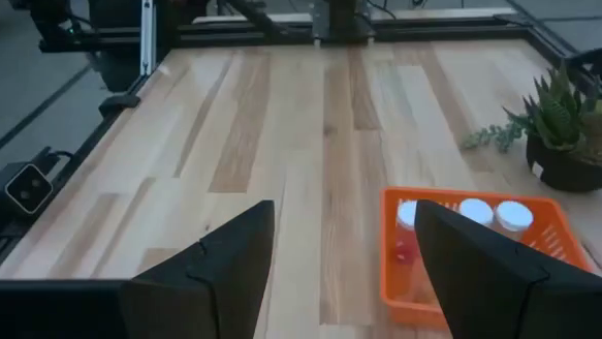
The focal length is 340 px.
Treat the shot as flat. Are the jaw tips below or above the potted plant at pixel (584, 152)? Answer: below
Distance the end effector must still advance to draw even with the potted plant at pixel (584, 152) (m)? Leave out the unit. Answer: 0.204
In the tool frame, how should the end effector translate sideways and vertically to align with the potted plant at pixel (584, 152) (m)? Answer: right 0.250, then down 0.055
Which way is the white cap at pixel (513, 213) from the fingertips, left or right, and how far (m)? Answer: right 0.154
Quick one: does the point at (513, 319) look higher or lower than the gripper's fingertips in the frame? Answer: lower
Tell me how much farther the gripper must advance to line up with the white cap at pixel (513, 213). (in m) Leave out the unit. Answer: 0.144
